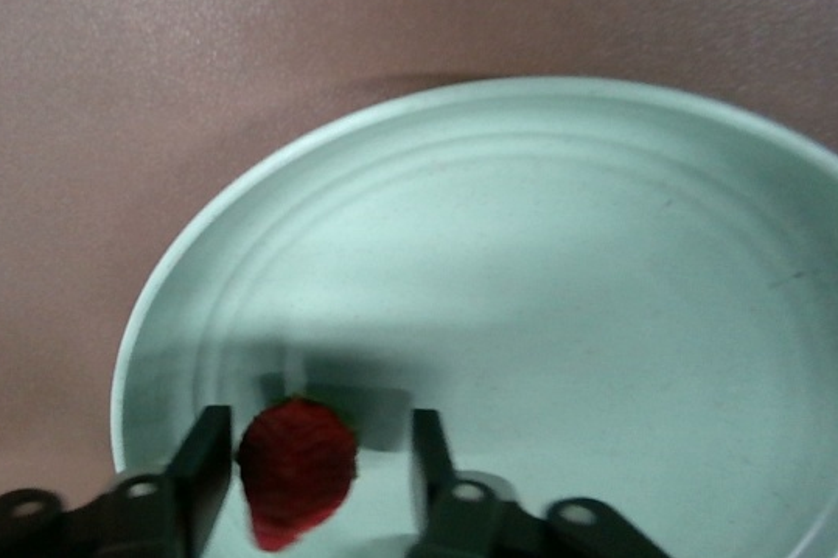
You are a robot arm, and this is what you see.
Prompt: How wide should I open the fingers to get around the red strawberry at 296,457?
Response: 0.028 m.

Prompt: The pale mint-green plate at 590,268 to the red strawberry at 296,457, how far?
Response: 0.084 m.

